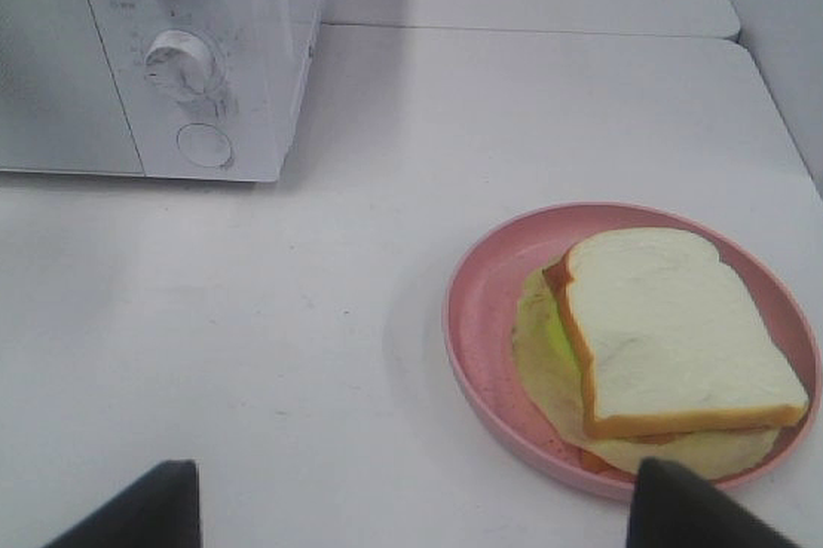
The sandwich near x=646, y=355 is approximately 5.0in in width.
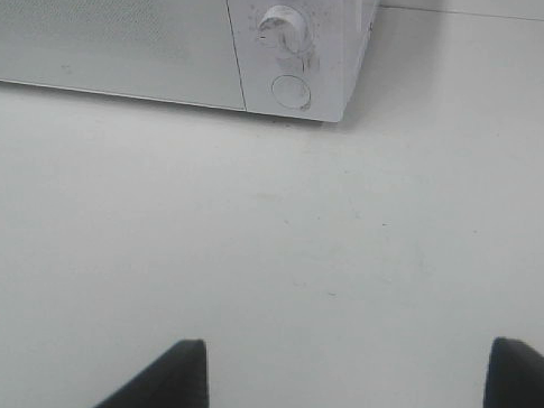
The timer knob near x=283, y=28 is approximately 1.6in in width.
